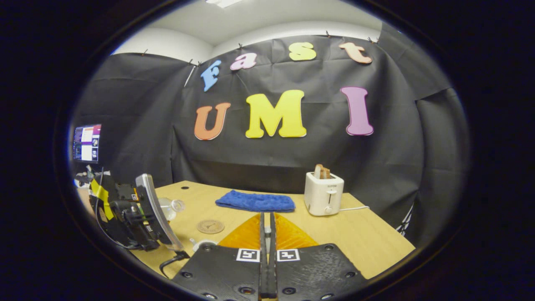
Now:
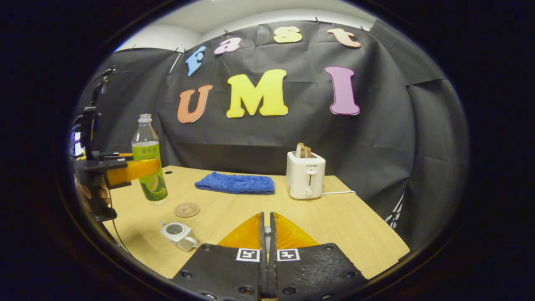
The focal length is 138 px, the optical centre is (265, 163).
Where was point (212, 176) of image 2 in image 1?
[231, 194]
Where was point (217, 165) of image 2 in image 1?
[235, 183]
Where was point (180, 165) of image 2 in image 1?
[196, 181]
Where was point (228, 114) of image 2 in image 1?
[247, 134]
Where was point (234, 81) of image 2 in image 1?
[253, 100]
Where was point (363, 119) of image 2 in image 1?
[376, 138]
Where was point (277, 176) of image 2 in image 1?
[296, 195]
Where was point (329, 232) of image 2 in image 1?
[347, 243]
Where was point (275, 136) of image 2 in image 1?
[294, 157]
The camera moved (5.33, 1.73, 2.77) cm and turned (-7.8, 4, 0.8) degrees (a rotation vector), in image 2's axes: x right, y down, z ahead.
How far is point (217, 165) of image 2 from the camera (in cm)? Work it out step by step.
In image 1: (235, 183)
Lens distortion: small
With the camera's turn undone = (235, 183) rotated by (7.8, -4, -0.8) degrees = (225, 165)
Disparity in x = 225 - 217 = 8 px, too small to triangulate
Estimated depth ≈ 86.5 cm
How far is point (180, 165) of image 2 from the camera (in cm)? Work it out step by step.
In image 1: (196, 181)
Lens distortion: too large to triangulate
Estimated depth ≈ 97.4 cm
